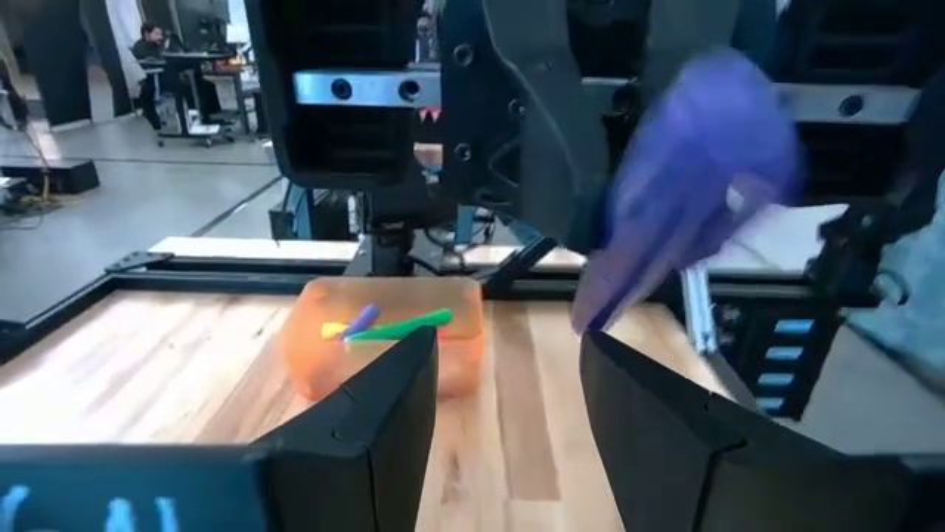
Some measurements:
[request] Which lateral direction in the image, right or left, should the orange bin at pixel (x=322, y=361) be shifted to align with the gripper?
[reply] right
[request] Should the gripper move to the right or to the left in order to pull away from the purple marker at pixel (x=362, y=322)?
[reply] right
